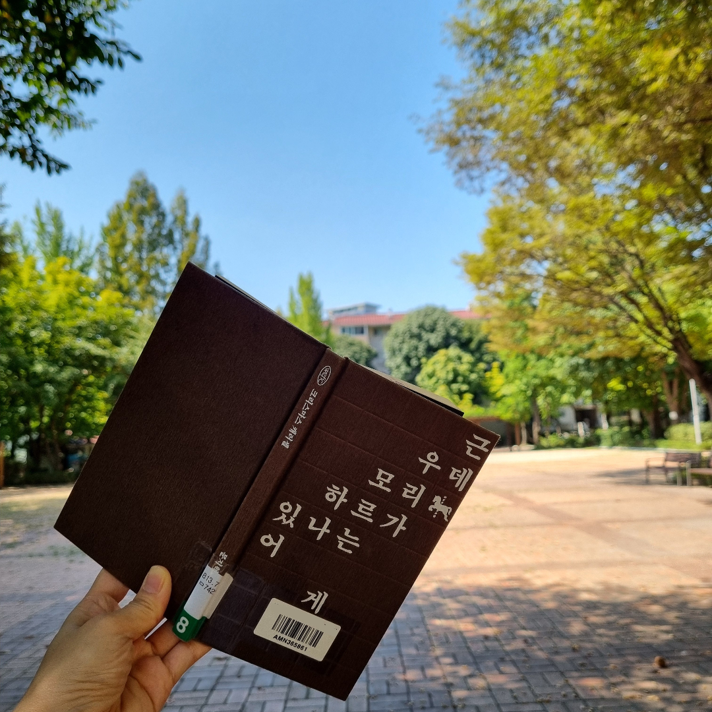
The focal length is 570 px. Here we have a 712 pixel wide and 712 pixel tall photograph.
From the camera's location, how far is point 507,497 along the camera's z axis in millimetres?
10977

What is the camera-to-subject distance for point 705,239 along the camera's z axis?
7035mm

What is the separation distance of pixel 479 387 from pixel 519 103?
26.8 metres

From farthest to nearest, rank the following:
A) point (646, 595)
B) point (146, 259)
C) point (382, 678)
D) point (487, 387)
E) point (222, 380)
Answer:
point (487, 387) → point (146, 259) → point (646, 595) → point (382, 678) → point (222, 380)

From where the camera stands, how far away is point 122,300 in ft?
65.0

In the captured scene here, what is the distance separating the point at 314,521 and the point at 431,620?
4132 millimetres

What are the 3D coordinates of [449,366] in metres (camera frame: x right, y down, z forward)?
(5.17, 0.57, 31.55)

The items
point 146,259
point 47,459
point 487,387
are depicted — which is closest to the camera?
point 47,459

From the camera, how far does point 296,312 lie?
1431 inches

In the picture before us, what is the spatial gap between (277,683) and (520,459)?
18.1 metres

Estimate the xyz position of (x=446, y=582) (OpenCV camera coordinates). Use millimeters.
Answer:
(875, 2186, 5488)

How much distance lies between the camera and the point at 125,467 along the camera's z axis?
765mm

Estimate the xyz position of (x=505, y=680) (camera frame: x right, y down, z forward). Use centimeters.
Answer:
(87, 188, 330)

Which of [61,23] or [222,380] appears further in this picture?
[61,23]

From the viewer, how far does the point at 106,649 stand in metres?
0.92

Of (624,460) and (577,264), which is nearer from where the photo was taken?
(577,264)

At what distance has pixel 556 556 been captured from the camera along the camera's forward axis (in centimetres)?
621

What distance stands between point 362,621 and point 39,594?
5.59 metres

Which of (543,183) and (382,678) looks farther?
(543,183)

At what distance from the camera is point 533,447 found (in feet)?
88.1

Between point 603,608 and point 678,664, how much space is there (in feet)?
3.62

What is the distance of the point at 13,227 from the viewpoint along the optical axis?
13625mm

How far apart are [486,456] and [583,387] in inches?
876
